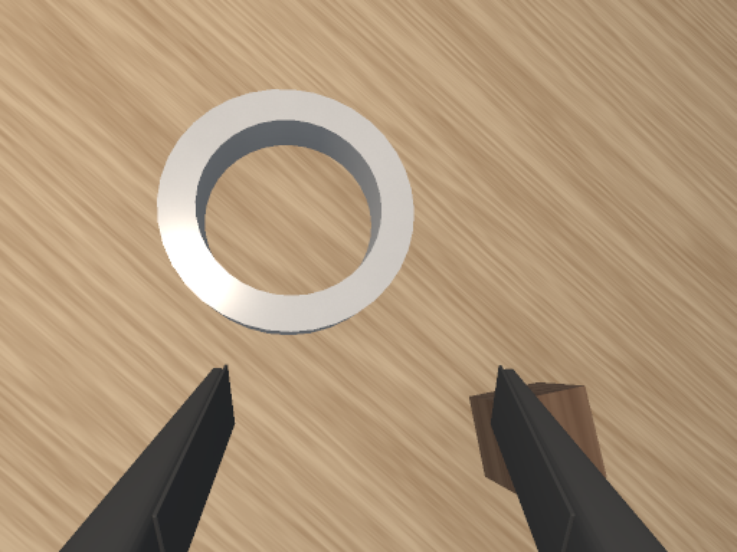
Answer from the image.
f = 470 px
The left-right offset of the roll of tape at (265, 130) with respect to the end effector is 42 mm left.
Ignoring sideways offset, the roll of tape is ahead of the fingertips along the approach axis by 124 mm.
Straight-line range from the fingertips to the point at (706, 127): 279 mm.
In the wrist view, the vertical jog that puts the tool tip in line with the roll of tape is 48 mm up.
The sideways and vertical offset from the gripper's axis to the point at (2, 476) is 138 mm left and 71 mm down.
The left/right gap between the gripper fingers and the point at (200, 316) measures 70 mm left.
